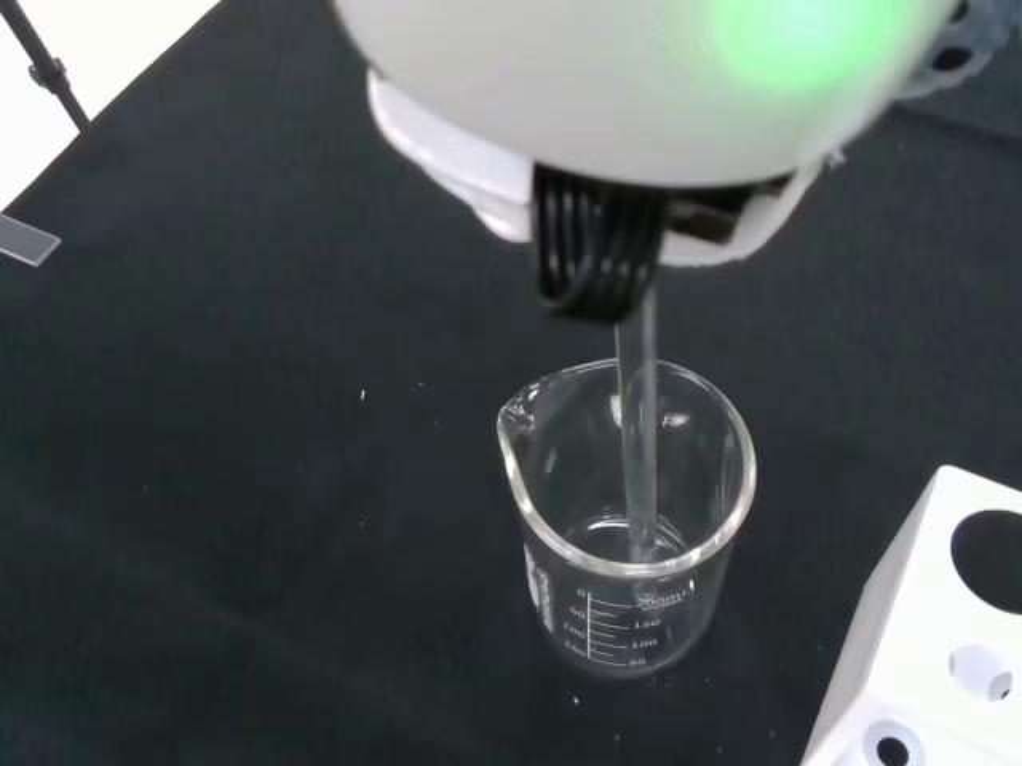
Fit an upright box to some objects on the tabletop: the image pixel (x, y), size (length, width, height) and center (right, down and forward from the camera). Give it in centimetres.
glass beaker: [609, 615], [6.5, 6.4, 9.9], [3.5, 4.7, 30.4] cm

